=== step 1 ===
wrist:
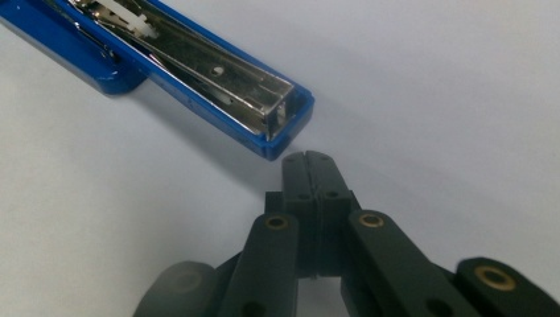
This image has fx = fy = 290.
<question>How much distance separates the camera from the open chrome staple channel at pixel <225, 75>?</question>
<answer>3.7 in.</answer>
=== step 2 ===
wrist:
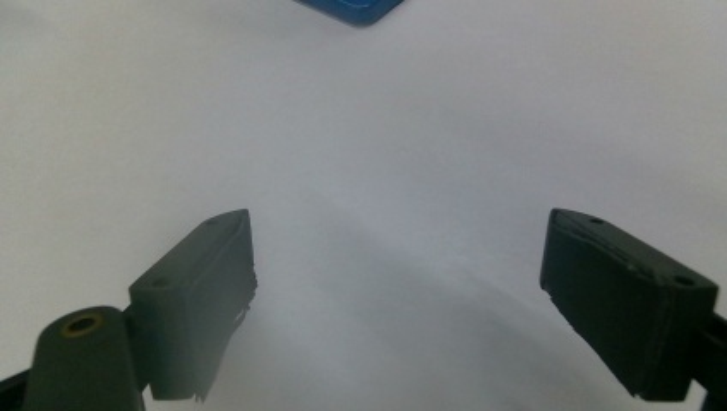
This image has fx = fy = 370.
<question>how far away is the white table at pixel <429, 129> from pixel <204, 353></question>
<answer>5.0 in.</answer>
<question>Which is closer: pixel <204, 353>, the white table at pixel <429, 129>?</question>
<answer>Pixel <204, 353>.</answer>
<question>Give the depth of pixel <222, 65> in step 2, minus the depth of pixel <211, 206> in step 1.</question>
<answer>3.4 in.</answer>
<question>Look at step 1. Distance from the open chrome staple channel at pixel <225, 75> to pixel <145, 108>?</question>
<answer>2.2 in.</answer>
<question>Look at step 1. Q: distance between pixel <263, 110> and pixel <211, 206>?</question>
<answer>1.8 in.</answer>
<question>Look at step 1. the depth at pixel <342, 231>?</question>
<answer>2.9 in.</answer>
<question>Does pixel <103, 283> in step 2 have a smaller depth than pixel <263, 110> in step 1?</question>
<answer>No.</answer>
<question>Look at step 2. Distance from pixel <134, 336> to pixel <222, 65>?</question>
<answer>6.6 in.</answer>
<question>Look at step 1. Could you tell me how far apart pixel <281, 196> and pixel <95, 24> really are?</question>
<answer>4.0 in.</answer>
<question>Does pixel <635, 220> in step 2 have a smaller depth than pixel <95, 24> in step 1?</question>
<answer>No.</answer>
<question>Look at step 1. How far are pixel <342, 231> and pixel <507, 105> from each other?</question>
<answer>4.4 in.</answer>
